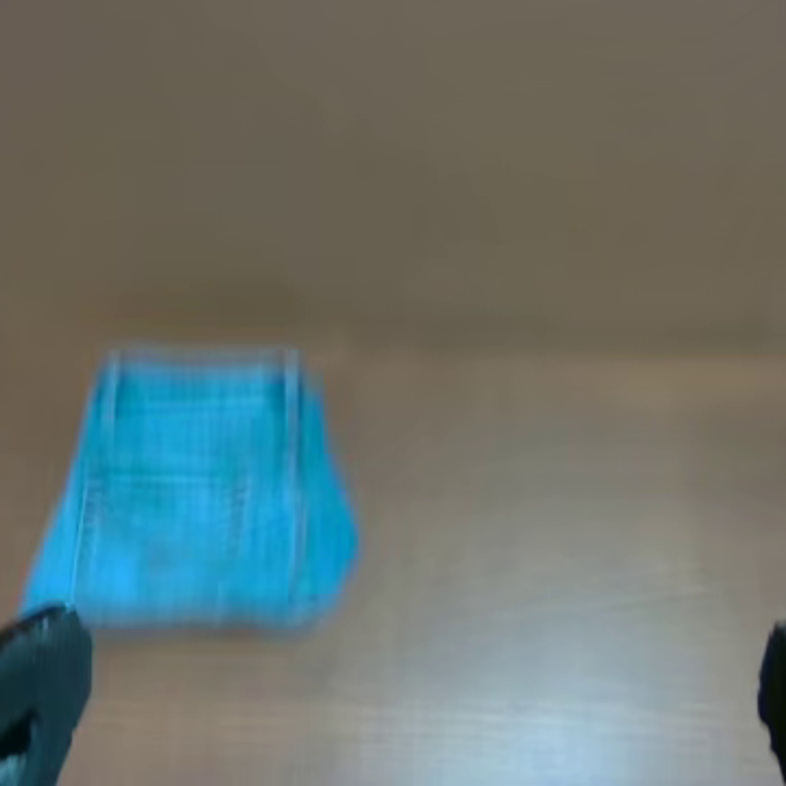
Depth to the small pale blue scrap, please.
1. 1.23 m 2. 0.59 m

2.

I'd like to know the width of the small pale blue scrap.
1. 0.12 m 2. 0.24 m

2.

